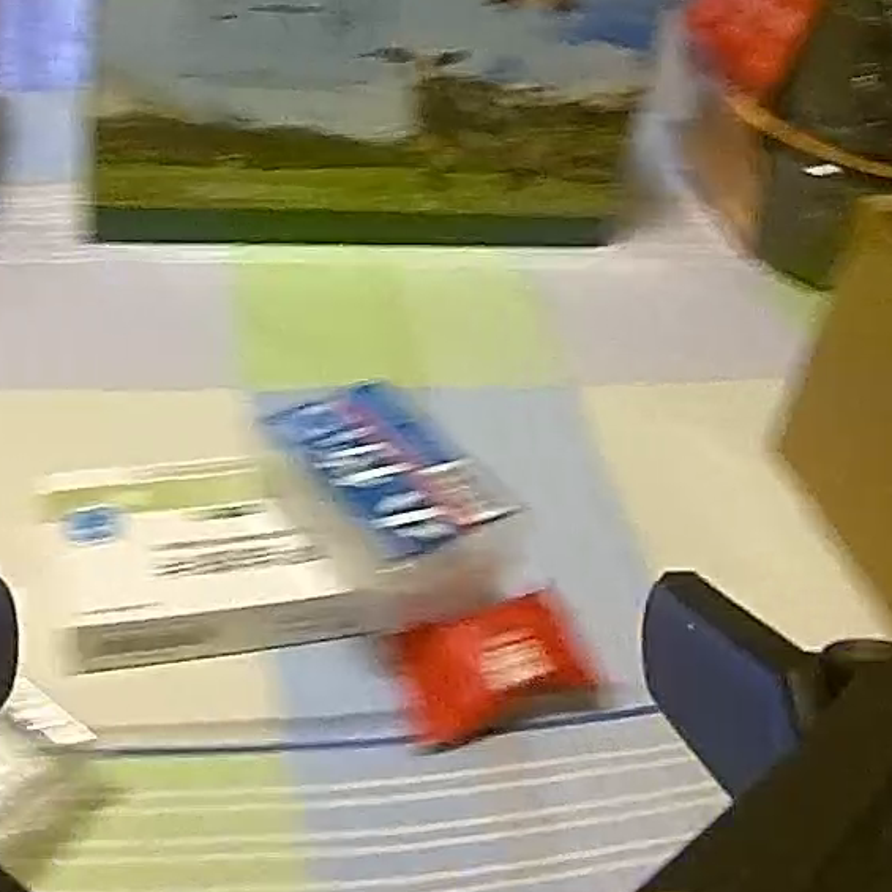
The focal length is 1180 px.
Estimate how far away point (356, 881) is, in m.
0.31
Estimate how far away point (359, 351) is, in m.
0.52
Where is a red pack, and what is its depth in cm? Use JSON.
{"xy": [474, 670], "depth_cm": 36.0}
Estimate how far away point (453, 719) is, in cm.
35.3
